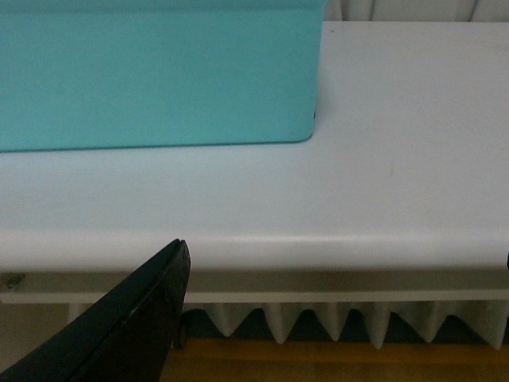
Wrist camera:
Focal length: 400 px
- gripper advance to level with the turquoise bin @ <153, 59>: 17.2 cm
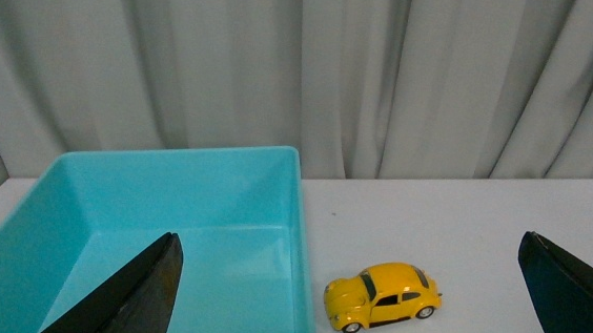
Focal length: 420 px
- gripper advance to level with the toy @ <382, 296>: 17.0 cm
